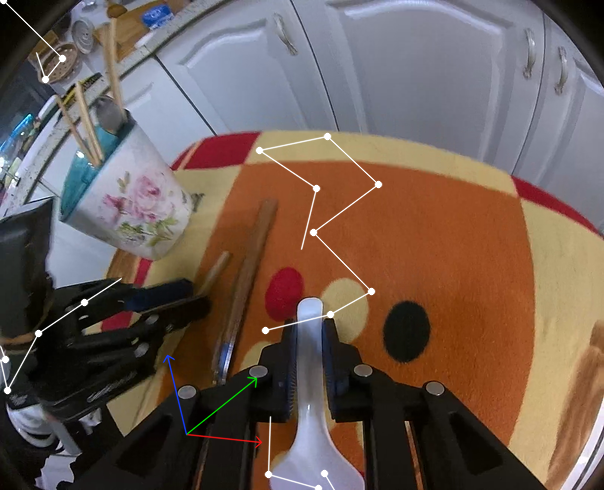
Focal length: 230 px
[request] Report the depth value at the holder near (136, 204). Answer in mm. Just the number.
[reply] 153
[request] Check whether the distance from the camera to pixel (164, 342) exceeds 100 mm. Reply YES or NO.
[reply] YES.
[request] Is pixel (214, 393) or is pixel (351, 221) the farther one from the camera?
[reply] pixel (351, 221)
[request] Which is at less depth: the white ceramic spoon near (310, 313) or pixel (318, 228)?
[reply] white ceramic spoon near (310, 313)
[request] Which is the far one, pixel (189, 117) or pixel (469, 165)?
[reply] pixel (189, 117)
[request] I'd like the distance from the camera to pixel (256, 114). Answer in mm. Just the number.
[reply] 542
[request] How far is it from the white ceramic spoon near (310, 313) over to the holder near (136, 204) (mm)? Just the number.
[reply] 166
